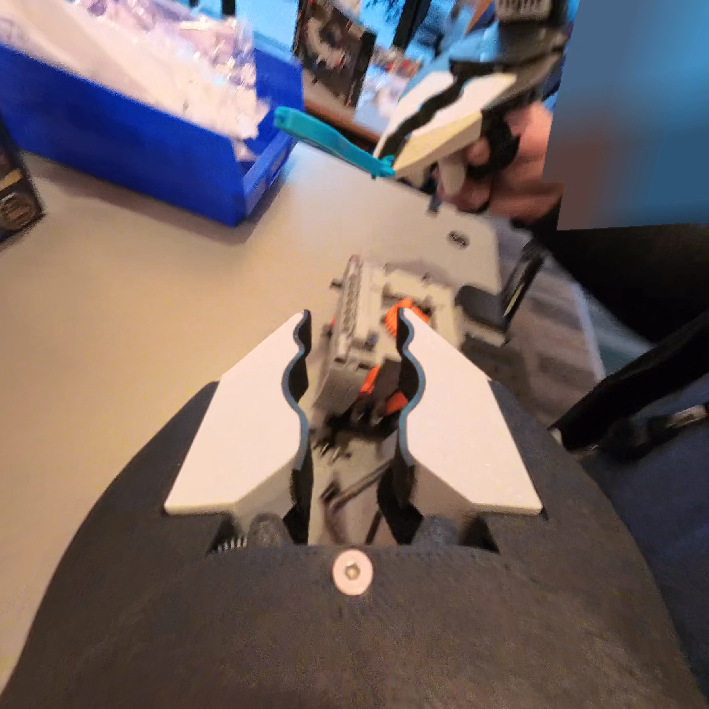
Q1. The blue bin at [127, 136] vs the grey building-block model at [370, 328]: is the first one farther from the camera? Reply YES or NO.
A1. YES

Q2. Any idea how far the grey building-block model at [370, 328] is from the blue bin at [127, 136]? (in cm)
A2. 28.9

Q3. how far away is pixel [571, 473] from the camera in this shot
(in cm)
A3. 6.9

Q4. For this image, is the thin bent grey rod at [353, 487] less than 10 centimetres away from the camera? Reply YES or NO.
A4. NO

